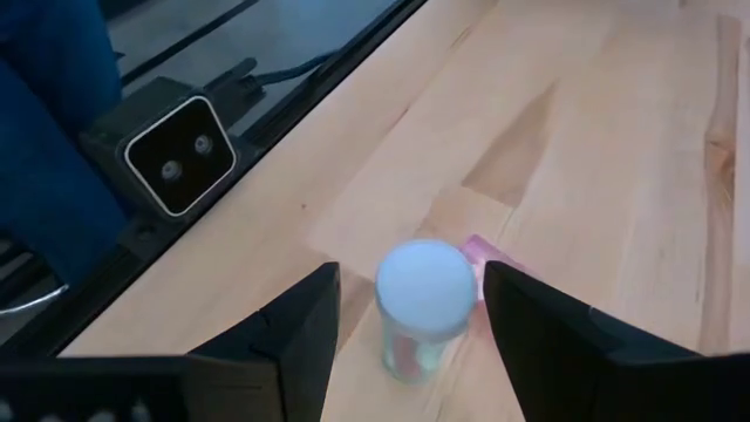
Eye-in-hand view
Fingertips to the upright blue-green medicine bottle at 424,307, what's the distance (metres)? 0.015m
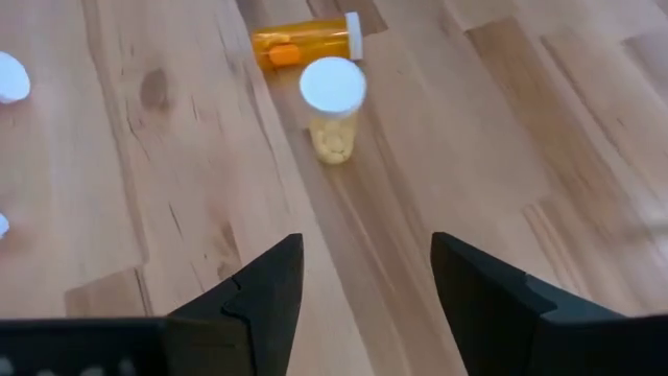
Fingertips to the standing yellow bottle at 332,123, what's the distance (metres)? 0.061m
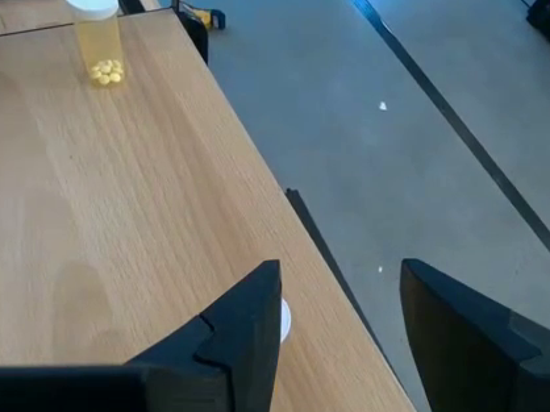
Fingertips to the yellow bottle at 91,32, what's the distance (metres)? 0.221m
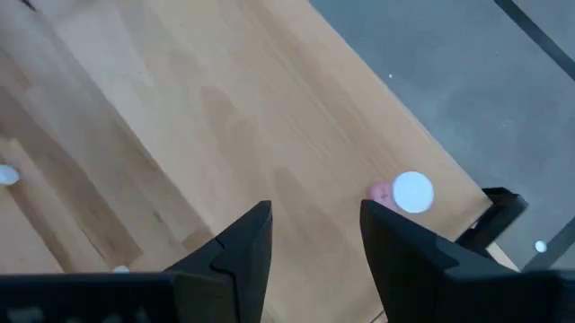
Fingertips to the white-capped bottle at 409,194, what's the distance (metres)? 0.102m
